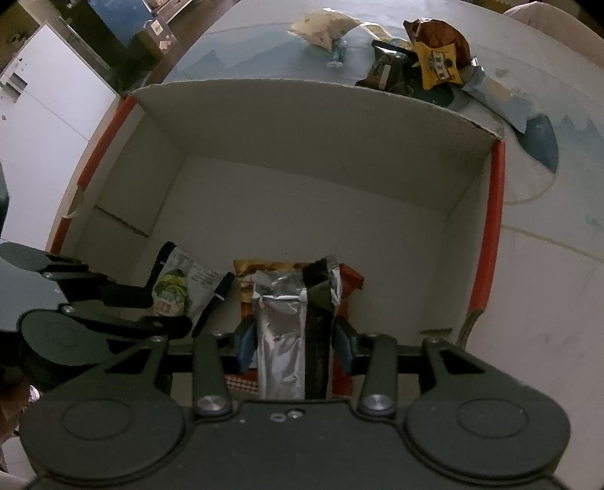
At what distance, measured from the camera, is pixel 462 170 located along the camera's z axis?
157mm

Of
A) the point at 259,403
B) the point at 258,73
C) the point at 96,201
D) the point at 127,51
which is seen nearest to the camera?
the point at 259,403

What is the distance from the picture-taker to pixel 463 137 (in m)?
0.130

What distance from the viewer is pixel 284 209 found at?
24.7 cm

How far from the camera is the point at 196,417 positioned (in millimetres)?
53

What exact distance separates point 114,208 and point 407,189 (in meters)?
0.249

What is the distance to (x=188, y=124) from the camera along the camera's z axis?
21.4 centimetres

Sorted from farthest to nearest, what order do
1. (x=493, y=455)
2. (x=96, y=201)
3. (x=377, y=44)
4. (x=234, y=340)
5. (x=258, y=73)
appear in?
(x=258, y=73), (x=377, y=44), (x=96, y=201), (x=234, y=340), (x=493, y=455)

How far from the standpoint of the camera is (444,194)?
0.192 m

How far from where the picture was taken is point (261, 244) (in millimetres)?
245

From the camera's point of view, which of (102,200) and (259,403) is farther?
(102,200)

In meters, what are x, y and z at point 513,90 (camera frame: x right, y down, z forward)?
(0.267, -0.208, 0.226)

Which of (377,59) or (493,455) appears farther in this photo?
(377,59)

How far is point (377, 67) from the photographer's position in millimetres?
234

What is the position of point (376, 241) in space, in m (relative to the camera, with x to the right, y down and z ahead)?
(0.063, -0.013, 0.225)

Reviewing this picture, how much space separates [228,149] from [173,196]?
0.272ft

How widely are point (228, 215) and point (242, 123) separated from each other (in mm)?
91

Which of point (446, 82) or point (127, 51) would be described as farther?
point (127, 51)

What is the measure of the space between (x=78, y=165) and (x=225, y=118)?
69.31 inches

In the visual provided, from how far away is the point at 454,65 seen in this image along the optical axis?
21.0 cm

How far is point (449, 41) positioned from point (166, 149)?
0.325 m

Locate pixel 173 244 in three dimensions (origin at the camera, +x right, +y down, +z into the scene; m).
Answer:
(-0.120, -0.012, 0.249)

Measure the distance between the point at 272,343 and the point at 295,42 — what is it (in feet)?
1.259
